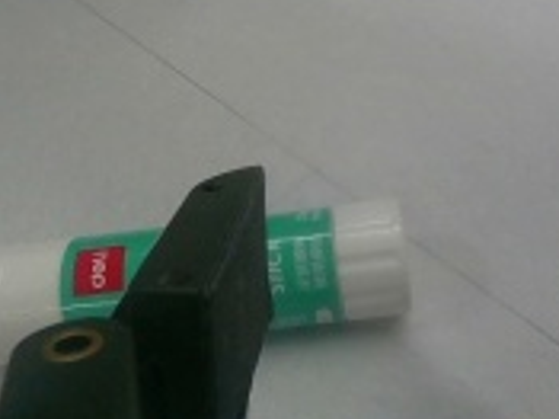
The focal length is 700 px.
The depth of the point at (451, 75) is 7.9 inches.
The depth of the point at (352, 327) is 6.2 inches.
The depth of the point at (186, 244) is 3.3 inches.
